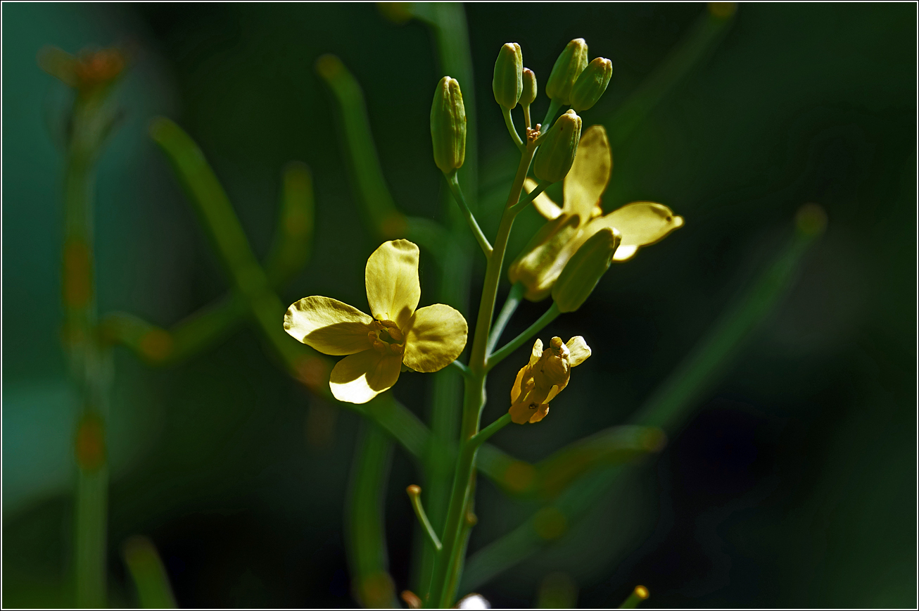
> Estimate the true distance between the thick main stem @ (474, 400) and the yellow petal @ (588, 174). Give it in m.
0.02
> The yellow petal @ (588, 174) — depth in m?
0.07
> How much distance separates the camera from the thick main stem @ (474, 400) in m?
0.06
